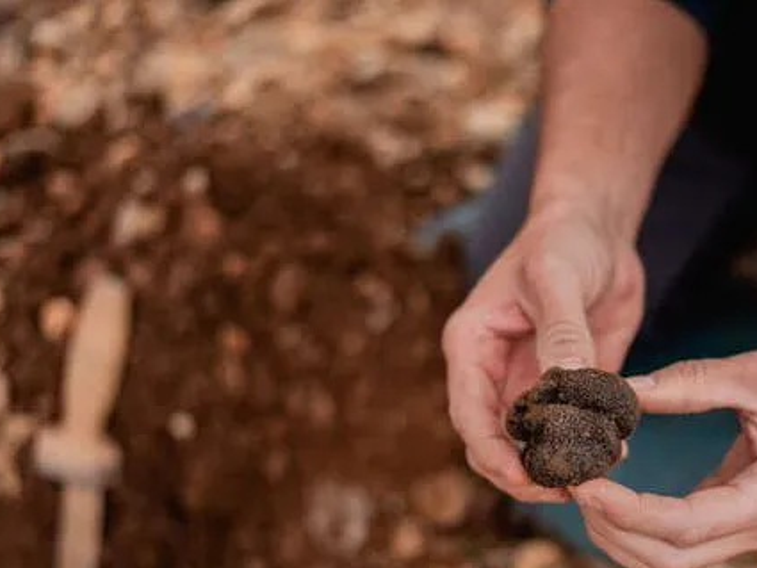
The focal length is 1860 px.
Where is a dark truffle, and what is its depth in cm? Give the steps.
Position in the image: (572, 424)
Edge pixels: (522, 462), (629, 387)
Size in the image = √((629 − 522)² + (462 − 387)²) = 131 px
Physical size ≈ 4.7 cm
Depth = focal length × physical size / size in the image = 1860 × 4.7 / 131 = 66.7 cm
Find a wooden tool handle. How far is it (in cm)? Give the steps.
Position in the image: (97, 355)
Edge pixels: (82, 433), (111, 276)
Size in the image = √((111 − 82)² + (433 − 276)²) = 160 px
Physical size ≈ 8.3 cm
Depth = focal length × physical size / size in the image = 1860 × 8.3 / 160 = 96.5 cm
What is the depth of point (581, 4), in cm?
85.9
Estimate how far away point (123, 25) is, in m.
1.164
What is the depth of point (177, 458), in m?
0.955
